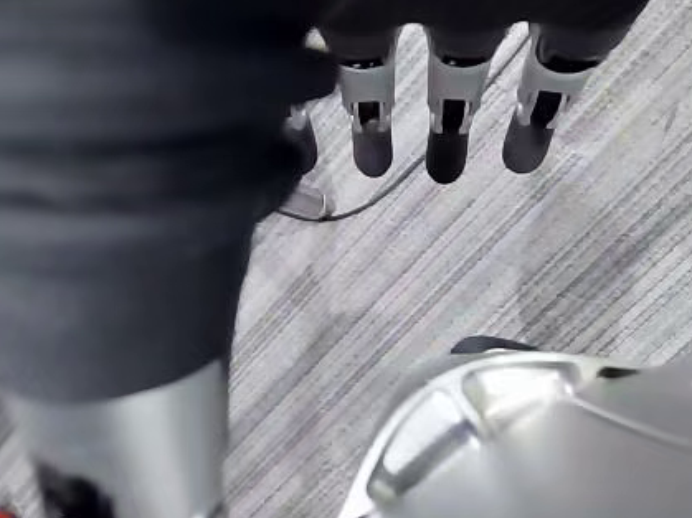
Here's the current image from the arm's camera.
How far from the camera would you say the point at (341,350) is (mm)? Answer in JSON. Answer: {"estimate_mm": 610}
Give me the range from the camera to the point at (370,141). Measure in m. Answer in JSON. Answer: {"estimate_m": 0.176}
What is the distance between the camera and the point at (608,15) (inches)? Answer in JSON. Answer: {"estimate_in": 3.6}
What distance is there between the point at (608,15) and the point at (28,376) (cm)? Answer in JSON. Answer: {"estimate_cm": 11.0}
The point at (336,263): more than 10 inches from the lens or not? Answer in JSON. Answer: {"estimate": true}
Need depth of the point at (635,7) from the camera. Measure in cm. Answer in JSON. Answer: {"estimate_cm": 9.1}
